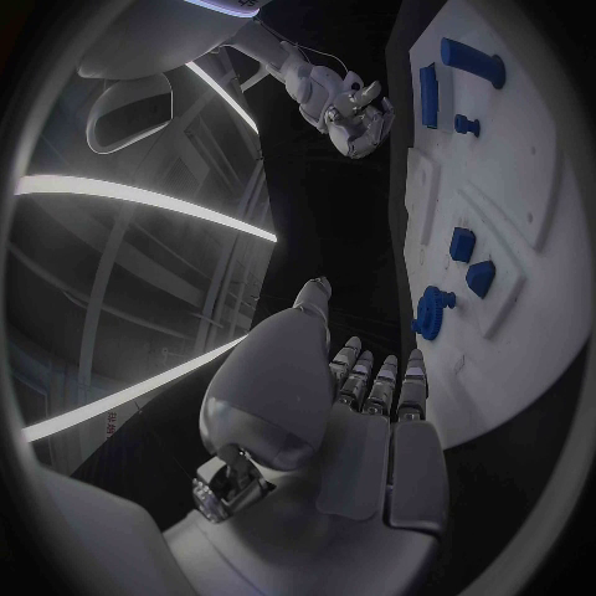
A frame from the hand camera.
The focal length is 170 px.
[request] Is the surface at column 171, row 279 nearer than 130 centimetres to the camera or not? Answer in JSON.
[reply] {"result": false}
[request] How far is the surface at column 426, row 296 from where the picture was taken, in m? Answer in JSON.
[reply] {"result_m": 0.182}
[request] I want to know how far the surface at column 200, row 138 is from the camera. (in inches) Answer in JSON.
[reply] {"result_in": 69.3}
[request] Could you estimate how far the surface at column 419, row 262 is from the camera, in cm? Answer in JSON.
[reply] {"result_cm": 24.4}
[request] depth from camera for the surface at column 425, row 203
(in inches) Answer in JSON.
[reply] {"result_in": 7.2}
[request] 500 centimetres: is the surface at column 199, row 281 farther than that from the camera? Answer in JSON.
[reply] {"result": false}
